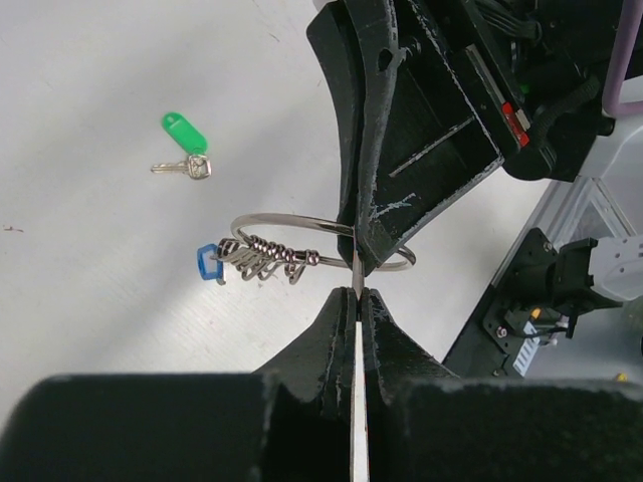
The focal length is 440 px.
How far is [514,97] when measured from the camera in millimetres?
185

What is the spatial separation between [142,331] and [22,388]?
90 mm

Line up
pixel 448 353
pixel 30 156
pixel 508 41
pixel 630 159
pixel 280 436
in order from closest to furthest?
pixel 280 436 → pixel 508 41 → pixel 630 159 → pixel 30 156 → pixel 448 353

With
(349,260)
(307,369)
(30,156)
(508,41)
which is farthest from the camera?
(30,156)

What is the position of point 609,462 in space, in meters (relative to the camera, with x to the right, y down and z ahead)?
(0.020, 0.015, 0.028)

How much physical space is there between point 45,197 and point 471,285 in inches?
18.79

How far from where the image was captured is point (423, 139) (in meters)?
0.18

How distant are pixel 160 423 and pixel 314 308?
0.44m

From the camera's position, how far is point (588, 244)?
48.3 cm

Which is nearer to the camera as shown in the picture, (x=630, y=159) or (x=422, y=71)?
(x=422, y=71)

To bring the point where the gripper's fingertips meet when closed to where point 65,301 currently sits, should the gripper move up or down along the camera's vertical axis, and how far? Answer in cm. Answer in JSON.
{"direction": "down", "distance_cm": 3.0}

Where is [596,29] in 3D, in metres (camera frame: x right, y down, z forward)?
(0.139, -0.107, 0.207)

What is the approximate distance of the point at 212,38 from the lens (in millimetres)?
467

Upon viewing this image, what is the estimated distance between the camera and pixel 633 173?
287 mm

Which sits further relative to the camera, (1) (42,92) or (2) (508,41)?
(1) (42,92)

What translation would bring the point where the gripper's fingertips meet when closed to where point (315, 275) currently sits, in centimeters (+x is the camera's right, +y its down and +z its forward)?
(-1.8, 1.8, 32.6)

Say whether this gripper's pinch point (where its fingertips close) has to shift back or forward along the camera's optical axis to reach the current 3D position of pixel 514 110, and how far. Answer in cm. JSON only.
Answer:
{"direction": "forward", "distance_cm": 3.8}

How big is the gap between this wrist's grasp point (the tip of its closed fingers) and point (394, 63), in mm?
94

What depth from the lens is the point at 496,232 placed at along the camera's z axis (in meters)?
0.60

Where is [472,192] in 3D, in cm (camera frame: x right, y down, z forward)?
(21.2, -6.8, 59.5)

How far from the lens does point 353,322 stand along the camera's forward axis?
0.11m

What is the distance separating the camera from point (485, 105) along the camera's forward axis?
0.18m

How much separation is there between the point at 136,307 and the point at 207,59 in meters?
0.26

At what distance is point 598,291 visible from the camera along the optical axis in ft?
1.53

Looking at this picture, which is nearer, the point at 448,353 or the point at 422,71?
the point at 422,71

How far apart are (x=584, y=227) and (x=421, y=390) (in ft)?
2.62

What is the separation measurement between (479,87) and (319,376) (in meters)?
0.15
